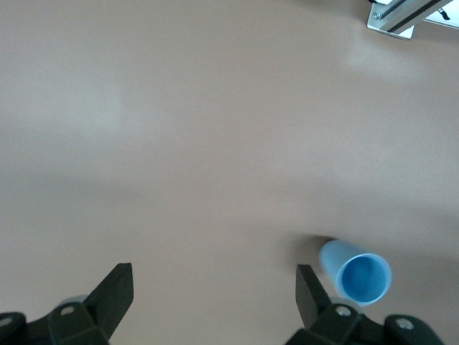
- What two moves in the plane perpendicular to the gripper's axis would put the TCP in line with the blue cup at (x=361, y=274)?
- Right 0.222 meters / down 0.125 meters.
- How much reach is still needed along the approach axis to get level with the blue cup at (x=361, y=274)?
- ~0.279 meters.
